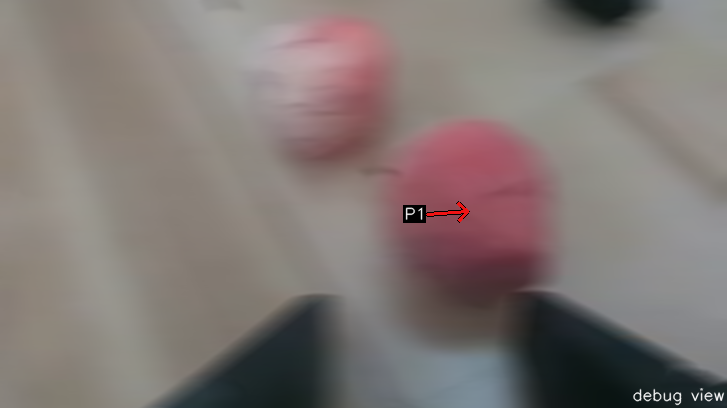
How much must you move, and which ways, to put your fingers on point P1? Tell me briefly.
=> Estimate: 5 millimetres right, 21 millimetres up and 4 millimetres back.
